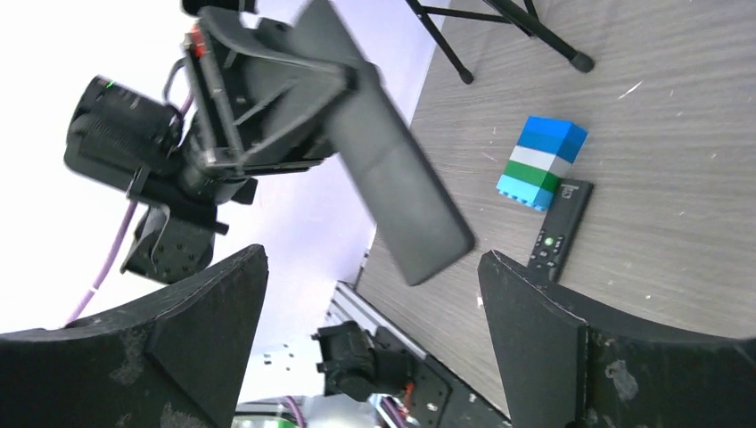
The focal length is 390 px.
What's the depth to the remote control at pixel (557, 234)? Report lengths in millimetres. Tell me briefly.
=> The distance from the camera to the remote control at pixel (557, 234) is 413 mm.
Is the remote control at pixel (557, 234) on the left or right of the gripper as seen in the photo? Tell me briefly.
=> The remote control at pixel (557, 234) is positioned to the gripper's right.
